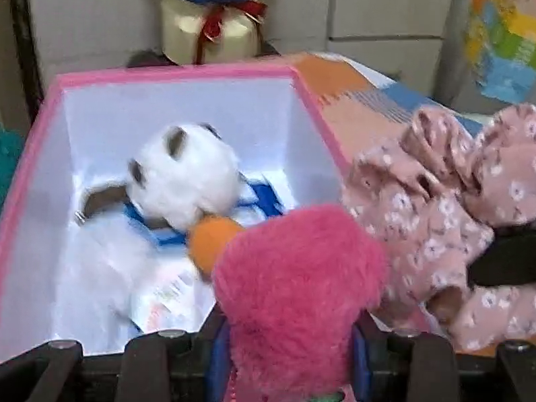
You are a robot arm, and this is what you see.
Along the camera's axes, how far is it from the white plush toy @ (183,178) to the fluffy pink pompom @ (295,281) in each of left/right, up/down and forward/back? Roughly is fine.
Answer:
Right by 71 mm, down by 32 mm, back by 210 mm.
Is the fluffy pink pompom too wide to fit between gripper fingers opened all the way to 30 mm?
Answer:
Yes.
